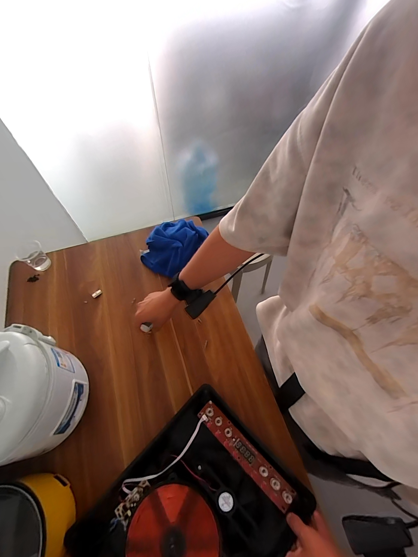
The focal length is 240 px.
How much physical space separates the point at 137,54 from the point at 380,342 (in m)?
1.000

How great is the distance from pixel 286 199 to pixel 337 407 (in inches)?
10.48

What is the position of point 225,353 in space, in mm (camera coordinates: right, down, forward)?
(39, 183, 583)

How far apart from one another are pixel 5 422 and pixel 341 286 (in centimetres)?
48.4

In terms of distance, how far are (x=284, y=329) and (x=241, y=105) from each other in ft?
4.343

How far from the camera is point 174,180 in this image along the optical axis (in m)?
1.568

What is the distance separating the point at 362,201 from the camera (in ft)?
0.704

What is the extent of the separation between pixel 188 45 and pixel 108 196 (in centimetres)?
84.7

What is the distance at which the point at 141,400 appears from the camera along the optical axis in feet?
1.740

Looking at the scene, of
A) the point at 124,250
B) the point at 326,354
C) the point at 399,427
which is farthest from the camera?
the point at 124,250

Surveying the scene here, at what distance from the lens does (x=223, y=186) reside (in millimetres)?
1753

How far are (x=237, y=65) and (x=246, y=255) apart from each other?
1.105 m

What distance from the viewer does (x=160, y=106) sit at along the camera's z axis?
105.9 cm

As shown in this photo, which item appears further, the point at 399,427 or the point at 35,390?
the point at 35,390

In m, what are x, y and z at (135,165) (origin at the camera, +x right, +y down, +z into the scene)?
(-0.417, -0.635, 1.337)

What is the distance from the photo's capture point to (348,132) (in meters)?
0.206

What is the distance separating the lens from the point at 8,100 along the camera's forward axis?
3.162ft

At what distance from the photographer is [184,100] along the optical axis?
48.06 inches

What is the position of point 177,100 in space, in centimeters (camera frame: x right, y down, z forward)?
(-15.7, -85.5, 116.2)

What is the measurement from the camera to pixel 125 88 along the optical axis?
2.862 ft

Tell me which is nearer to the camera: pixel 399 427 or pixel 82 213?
pixel 399 427

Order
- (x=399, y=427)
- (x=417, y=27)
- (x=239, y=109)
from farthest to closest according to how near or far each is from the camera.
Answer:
(x=239, y=109) → (x=399, y=427) → (x=417, y=27)

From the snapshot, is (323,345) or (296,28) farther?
(296,28)
